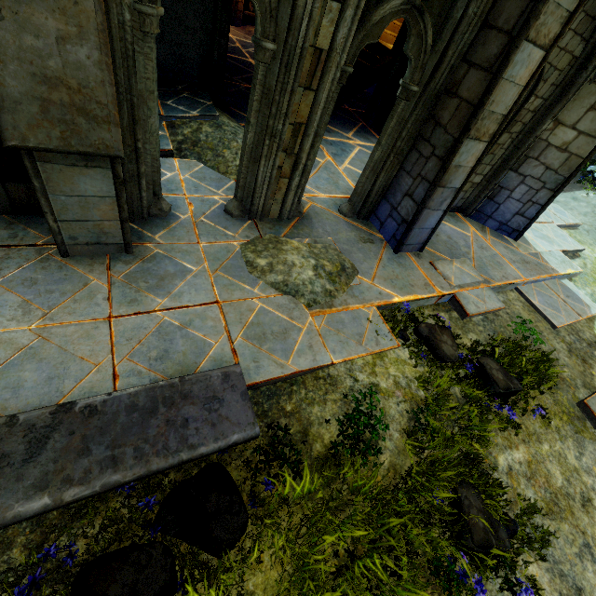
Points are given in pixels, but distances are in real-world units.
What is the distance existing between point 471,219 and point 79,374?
8386 millimetres

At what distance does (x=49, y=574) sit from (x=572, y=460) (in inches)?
228

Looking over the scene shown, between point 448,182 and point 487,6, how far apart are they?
202 cm

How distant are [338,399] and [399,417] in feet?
2.59

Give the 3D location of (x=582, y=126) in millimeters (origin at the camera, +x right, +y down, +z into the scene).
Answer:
(5475, -3306, 5734)

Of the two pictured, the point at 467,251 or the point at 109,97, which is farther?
the point at 467,251

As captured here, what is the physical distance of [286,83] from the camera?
344 centimetres

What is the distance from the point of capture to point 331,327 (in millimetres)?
3865

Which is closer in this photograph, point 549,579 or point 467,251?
point 549,579

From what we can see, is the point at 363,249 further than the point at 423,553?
Yes

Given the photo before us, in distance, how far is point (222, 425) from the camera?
8.69ft

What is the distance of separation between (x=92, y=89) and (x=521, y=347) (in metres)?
6.34

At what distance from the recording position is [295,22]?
3025 mm

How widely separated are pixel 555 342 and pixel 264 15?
6.81 metres

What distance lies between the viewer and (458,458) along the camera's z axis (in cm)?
321

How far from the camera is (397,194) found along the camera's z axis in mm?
5242

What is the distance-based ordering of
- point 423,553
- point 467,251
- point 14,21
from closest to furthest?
point 14,21 < point 423,553 < point 467,251

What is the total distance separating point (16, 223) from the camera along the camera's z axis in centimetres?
341

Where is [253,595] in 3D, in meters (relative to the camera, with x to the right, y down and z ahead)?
(-0.33, 2.23, 2.24)

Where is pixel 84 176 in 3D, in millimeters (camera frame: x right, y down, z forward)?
(-2010, -1143, 2803)

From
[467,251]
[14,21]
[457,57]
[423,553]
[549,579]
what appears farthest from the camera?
[467,251]

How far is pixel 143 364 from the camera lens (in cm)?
286

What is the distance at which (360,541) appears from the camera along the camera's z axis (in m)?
2.54
